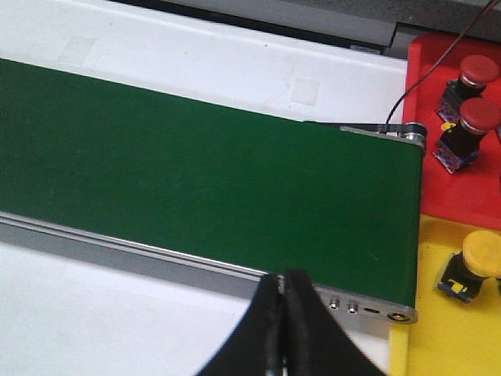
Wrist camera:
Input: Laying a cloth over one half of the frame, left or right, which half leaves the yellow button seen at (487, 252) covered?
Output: right
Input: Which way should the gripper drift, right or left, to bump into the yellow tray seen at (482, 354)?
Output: right
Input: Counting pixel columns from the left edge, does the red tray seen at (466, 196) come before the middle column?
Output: no
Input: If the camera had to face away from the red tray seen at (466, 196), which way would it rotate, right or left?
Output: left
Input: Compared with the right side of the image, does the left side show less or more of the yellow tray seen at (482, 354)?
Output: less
